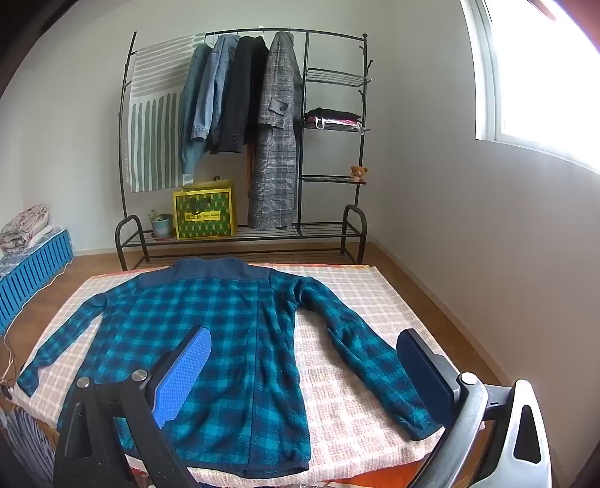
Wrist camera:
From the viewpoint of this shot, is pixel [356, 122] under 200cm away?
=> yes
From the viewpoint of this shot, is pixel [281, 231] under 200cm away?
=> yes
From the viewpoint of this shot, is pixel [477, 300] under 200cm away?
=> yes
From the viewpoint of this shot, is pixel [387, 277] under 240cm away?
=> yes
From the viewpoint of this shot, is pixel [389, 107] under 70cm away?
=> no
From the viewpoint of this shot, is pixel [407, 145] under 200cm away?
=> yes
